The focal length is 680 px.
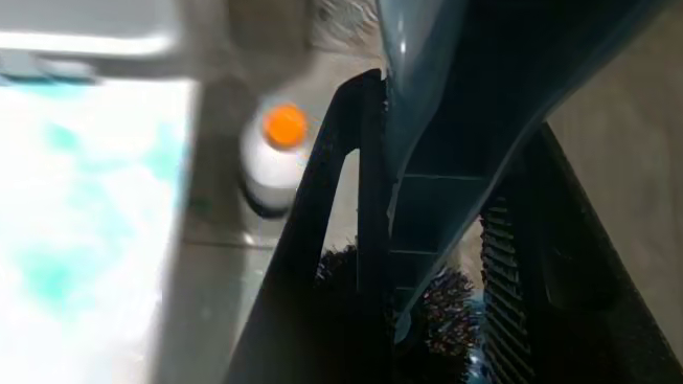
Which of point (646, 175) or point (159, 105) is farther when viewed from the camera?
point (646, 175)

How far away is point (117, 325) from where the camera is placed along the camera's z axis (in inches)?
12.11

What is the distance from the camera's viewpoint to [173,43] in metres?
0.294

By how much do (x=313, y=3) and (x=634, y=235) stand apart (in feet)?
1.597

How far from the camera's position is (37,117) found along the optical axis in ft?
1.036

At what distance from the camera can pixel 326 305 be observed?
3.16 inches

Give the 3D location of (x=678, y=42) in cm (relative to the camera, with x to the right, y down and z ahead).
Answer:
(46.2, -20.6, 88.5)

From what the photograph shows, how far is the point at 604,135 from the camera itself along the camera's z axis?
830 millimetres

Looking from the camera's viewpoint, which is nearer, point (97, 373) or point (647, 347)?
point (647, 347)

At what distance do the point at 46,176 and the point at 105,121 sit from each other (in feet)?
0.118

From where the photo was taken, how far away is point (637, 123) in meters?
0.843

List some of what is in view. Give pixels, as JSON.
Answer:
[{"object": "cleaner", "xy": [276, 156]}]

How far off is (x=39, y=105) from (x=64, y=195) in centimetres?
4.5

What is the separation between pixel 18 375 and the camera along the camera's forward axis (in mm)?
297

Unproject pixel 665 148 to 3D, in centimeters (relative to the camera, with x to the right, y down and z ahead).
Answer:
(41.6, -5.7, 84.2)

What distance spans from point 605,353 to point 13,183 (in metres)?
0.299

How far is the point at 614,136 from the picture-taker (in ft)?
2.730
